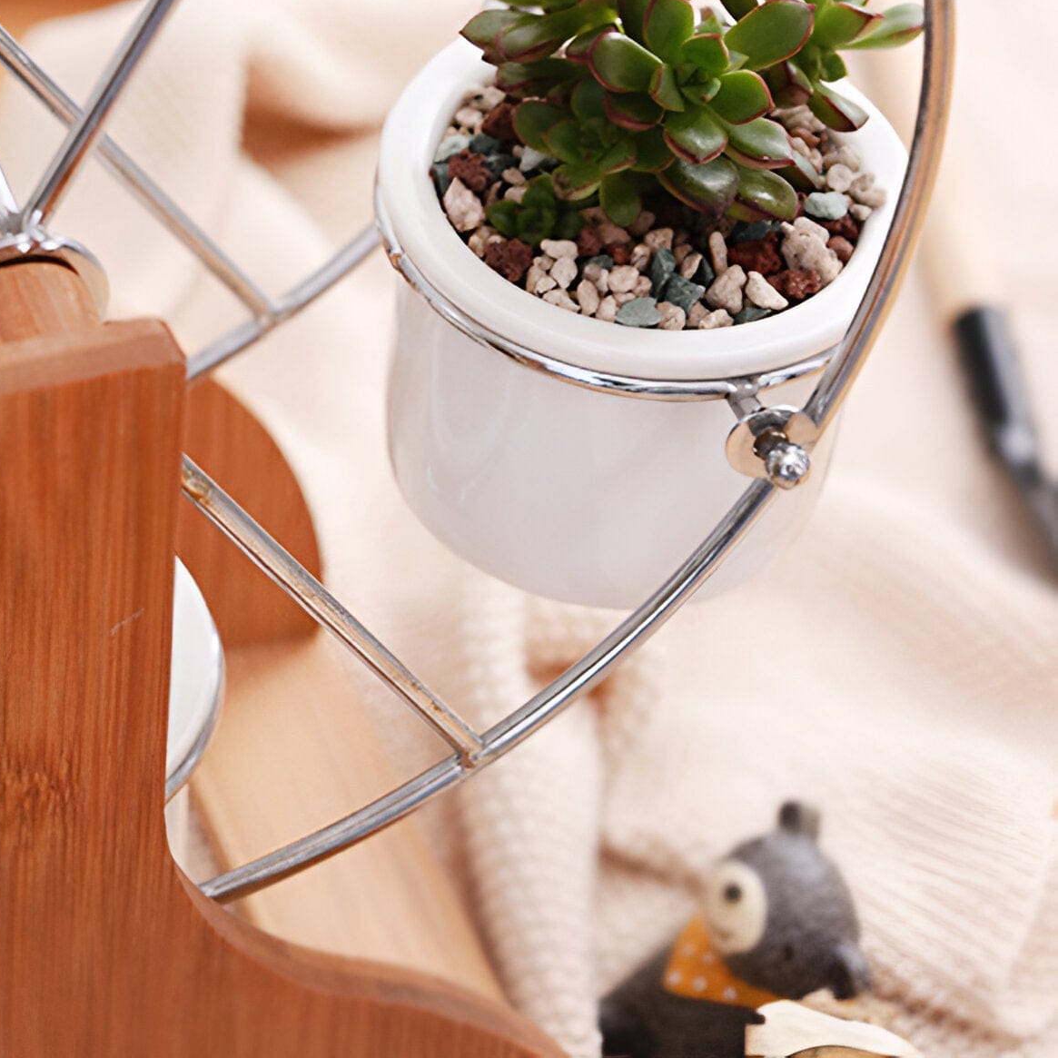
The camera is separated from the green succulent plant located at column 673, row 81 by 391 millimeters.
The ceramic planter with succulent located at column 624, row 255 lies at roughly 401 millimeters from the camera.
